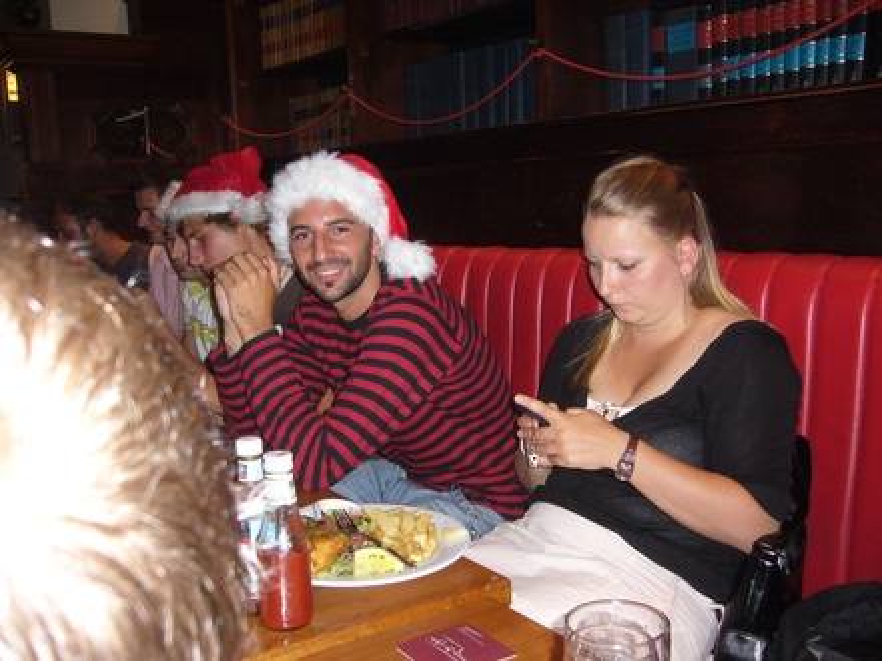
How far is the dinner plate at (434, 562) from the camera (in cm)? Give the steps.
Endpoints: (304, 521), (455, 521)
True span ≈ 20.2 cm
Apparent span = 455 - 304 = 151 px
Focal length ≈ 890 px
Distance = focal length * true span / apparent span = 890 * 20.2 / 151 = 119.1 cm
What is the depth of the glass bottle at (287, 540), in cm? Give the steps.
Endpoints: (280, 450), (286, 630)
True span ≈ 20.2 cm
Apparent span = sqrt((286 - 280)^2 + (630 - 450)^2) = 180 px
Distance = focal length * true span / apparent span = 890 * 20.2 / 180 = 99.9 cm
